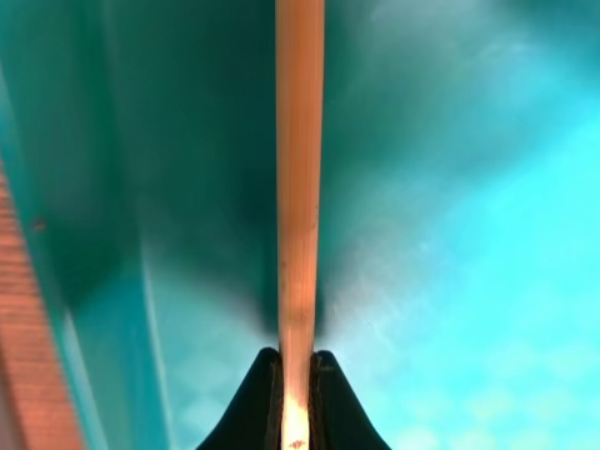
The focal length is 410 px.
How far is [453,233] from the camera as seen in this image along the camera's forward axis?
0.297ft

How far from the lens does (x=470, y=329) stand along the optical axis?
103 millimetres

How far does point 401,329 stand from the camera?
10.2 centimetres

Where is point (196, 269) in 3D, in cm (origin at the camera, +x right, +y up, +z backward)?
(-2.4, -1.0, -9.4)

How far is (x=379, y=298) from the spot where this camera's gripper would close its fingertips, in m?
0.027

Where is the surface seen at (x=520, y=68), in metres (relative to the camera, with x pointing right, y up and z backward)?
(0.041, 0.029, -0.075)

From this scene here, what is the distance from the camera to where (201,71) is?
0.076m

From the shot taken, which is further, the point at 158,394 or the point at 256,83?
the point at 158,394

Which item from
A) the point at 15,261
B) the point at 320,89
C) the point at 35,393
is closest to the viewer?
the point at 320,89

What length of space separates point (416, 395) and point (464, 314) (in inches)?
1.14

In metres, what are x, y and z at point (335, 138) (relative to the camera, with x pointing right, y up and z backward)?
(0.007, 0.017, -0.081)

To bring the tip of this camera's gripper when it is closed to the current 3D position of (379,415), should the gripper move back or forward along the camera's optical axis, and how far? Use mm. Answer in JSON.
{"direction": "forward", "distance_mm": 20}

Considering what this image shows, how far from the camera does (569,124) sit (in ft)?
0.262

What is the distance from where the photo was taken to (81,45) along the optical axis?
7.3 cm

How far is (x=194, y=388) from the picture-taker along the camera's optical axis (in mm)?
111

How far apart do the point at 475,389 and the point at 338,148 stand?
79mm

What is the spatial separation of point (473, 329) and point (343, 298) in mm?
35

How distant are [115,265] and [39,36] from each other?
0.048 m

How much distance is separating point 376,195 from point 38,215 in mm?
72

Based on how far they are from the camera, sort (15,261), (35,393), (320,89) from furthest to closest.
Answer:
(35,393), (15,261), (320,89)

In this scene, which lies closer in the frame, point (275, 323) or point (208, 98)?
point (208, 98)

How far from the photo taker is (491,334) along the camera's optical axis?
0.340 feet

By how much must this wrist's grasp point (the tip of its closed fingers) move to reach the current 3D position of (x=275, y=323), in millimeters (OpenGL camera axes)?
(-4, 10, -6)

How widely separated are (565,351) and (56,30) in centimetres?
13.8

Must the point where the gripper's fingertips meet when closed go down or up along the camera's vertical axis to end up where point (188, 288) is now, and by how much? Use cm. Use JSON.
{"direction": "up", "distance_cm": 1.9}

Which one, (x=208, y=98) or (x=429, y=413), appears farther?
(x=429, y=413)

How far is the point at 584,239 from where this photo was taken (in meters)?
0.092
